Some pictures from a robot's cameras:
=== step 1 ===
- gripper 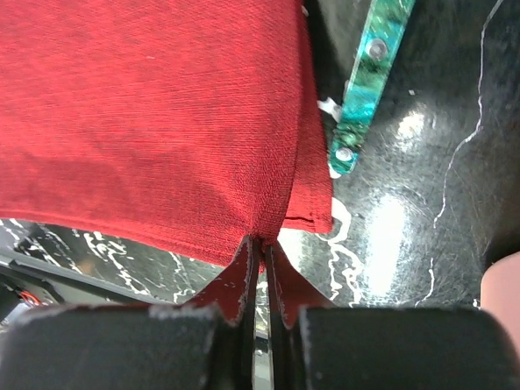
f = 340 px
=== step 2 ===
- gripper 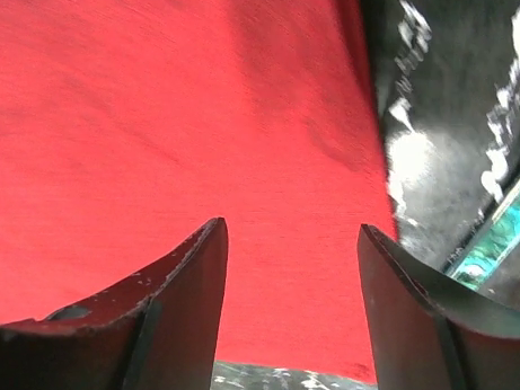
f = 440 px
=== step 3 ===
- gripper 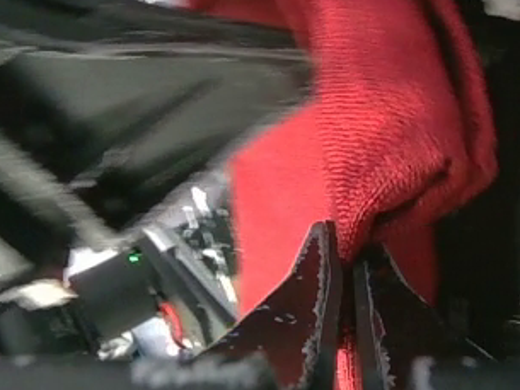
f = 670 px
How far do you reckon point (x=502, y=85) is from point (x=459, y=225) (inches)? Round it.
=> 2 inches
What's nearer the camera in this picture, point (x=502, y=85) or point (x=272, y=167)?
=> Point (x=502, y=85)
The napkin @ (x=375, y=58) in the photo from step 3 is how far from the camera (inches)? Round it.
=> 5 inches
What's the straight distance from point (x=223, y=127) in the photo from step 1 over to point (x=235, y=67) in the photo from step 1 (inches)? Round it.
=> 1 inch
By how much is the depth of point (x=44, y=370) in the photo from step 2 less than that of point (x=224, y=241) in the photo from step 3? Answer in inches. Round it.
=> 14 inches
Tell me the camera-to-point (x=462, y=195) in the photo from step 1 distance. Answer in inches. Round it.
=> 6 inches
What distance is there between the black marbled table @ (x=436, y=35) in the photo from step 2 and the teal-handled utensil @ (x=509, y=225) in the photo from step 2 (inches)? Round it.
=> 3 inches
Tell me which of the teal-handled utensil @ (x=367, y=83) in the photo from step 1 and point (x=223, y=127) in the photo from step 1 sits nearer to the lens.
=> The teal-handled utensil @ (x=367, y=83) in the photo from step 1
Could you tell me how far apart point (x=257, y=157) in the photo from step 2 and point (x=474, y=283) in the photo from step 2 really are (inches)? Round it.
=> 4 inches
